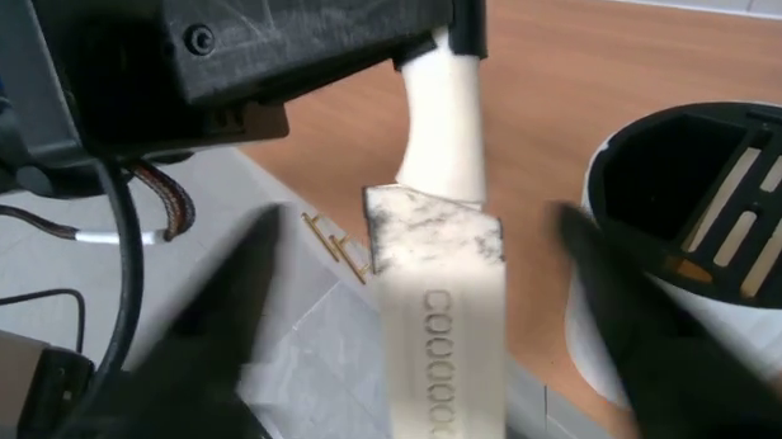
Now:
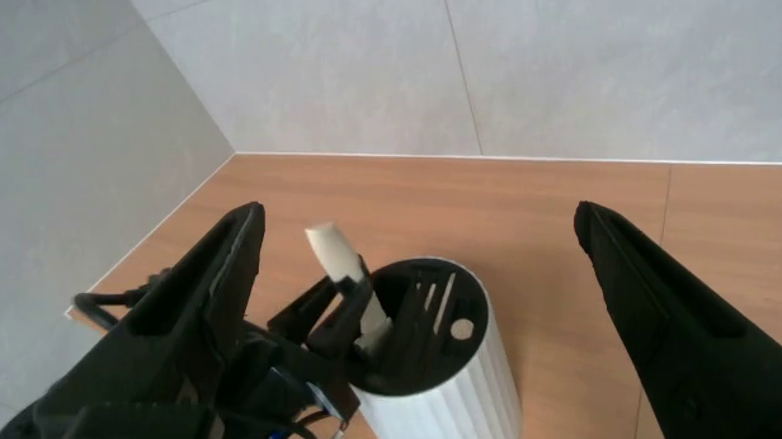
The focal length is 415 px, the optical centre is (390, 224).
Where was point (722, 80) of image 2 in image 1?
out of view
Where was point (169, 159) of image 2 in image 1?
out of view
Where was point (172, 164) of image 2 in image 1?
out of view
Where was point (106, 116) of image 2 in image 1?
out of view
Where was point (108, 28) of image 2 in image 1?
out of view
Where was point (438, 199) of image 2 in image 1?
[666, 56]
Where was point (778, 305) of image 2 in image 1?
out of view
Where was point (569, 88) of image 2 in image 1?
out of view
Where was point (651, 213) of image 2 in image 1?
out of view
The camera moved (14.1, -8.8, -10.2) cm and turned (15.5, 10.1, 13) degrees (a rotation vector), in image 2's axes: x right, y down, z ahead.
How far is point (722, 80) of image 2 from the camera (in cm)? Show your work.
In image 1: out of view, so can't triangulate
Depth by eye ≈ 51.7 cm
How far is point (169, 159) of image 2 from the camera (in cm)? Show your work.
In image 1: out of view, so can't triangulate
Depth by eye ≈ 103.5 cm
